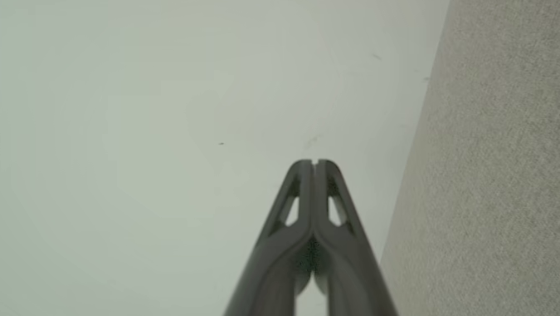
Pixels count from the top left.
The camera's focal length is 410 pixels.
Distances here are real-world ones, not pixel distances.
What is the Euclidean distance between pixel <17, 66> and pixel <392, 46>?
Roughly 48.3 centimetres.
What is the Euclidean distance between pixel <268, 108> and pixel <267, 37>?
Roughly 9.2 centimetres.
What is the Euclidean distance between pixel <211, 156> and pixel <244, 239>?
Roughly 14.0 centimetres.
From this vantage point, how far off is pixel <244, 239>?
I'd say 62.6 centimetres.
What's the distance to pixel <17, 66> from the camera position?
About 54.3 centimetres from the camera.
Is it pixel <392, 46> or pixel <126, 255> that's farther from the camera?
Pixel <126, 255> is more distant.
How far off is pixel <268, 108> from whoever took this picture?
Somewhere near 53.4 centimetres.
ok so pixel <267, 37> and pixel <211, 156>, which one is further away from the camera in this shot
Pixel <211, 156> is the more distant one.
